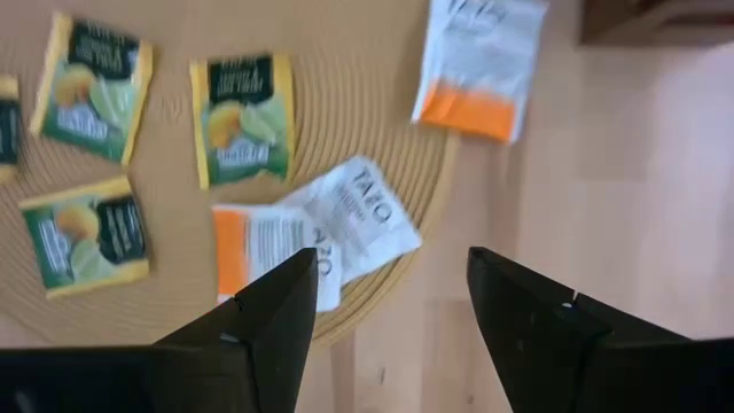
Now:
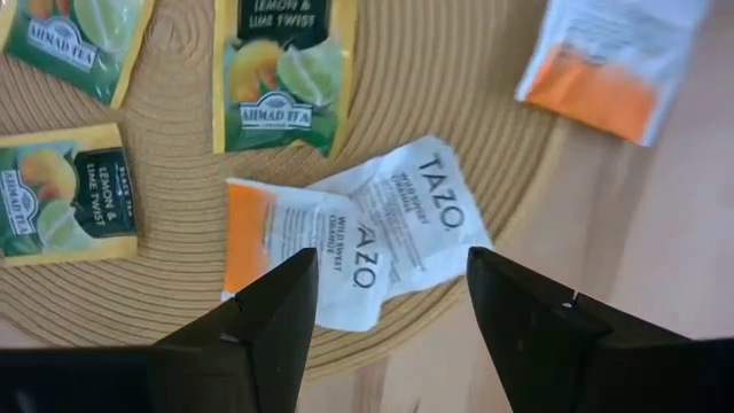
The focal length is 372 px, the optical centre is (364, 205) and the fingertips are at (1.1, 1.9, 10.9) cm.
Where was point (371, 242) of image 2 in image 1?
[325, 239]
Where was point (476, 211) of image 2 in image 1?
[401, 206]
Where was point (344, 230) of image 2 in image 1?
[303, 232]
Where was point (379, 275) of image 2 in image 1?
[334, 264]
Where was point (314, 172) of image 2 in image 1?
[277, 192]
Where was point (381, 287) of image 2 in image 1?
[336, 272]
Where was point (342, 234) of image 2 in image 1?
[302, 236]
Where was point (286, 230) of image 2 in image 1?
[260, 239]
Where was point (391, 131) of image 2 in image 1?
[330, 155]
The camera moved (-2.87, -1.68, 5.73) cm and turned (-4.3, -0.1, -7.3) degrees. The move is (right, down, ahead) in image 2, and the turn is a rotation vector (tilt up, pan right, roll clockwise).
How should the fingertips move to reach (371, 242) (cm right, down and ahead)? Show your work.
Same point in image 1: (325, 239)
Lens distortion: small
With the camera's turn undone = (325, 239) rotated by (4.3, 0.1, 7.3) degrees = (324, 206)
Disparity in x = 324 − 371 = -47 px
Pixels from centre = 324 − 364 = -40 px
Depth = (focal length × move right − pixels from centre × move ahead) / disparity = (372 × (-2.87) − (-40) × 5.73) / (-47) = (-1067.64 − (-229.2)) / (-47) = -838.44 / (-47) = 17.8 cm
Right of the camera = (x − centre x) × depth / focal length = (371 − 364) × 17.8 / 372 = 0.3 cm
Down from the camera = (y − centre y) × depth / focal length = (242 − 205) × 17.8 / 372 = 1.8 cm
From the fingertips = (right, down, depth) − fingertips = (0.3, 1.8, 17.8) − (1.1, 1.9, 10.9) = (-0.8, -0.1, 6.9) cm
Is that point where the fingertips would close? no
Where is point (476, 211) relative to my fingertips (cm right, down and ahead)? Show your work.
Same point in image 1: (401, 206)
Lens distortion: small
With the camera's turn undone = (401, 206) rotated by (4.3, 0.1, 7.3) degrees = (403, 183)
Disparity in x = 403 − 476 = -73 px
Pixels from centre = 403 − 364 = 39 px
Depth = (focal length × move right − pixels from centre × move ahead) / disparity = (372 × (-2.87) − 39 × 5.73) / (-73) = (-1067.64 − 223.47) / (-73) = -1291.11 / (-73) = 17.7 cm
Right of the camera = (x − centre x) × depth / focal length = (476 − 364) × 17.7 / 372 = 5.3 cm
Down from the camera = (y − centre y) × depth / focal length = (211 − 205) × 17.7 / 372 = 0.3 cm
From the fingertips = (right, down, depth) − fingertips = (5.3, 0.3, 17.7) − (1.1, 1.9, 10.9) = (4.2, -1.6, 6.8) cm
Is that point where the fingertips would close? no
